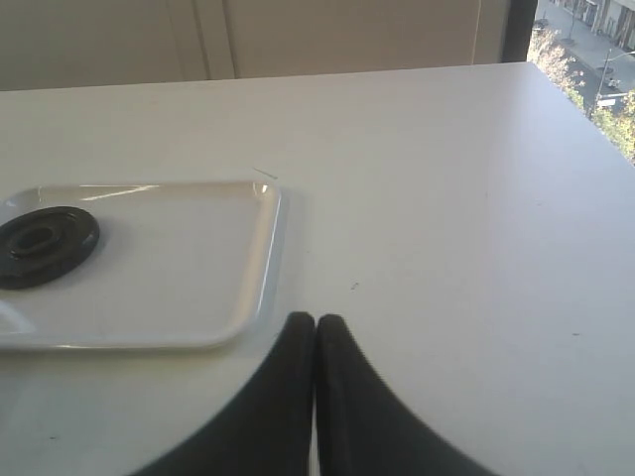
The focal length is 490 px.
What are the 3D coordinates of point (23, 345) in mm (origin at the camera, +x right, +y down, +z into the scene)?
(-185, 82, 311)

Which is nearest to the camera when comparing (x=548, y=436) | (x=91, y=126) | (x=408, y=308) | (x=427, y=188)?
(x=548, y=436)

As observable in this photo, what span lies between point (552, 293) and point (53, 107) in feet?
2.024

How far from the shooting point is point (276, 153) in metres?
0.485

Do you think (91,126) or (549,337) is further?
(91,126)

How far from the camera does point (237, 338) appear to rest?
0.301 metres

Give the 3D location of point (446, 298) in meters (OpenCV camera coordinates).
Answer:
(0.083, 0.053, 0.311)

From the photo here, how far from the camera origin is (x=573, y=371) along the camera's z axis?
0.263 meters

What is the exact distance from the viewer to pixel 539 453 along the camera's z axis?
9.05 inches

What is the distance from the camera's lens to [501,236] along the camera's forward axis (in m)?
0.355

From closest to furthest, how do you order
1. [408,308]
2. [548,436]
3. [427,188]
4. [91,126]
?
1. [548,436]
2. [408,308]
3. [427,188]
4. [91,126]

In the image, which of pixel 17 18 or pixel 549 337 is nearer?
pixel 549 337

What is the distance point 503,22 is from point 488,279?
560 millimetres

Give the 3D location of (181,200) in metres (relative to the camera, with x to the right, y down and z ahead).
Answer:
(-0.119, -0.013, 0.431)

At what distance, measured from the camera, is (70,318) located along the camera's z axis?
0.327 m

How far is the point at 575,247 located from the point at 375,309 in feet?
0.488

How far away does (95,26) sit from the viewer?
28.21 inches

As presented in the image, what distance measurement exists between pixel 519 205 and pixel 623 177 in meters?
0.096

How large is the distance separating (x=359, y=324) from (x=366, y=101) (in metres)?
0.331

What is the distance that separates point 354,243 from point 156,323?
0.485 ft

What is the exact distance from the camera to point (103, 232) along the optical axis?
0.403 m

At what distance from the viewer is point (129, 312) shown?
0.326 metres

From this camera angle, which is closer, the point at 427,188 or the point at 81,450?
the point at 81,450
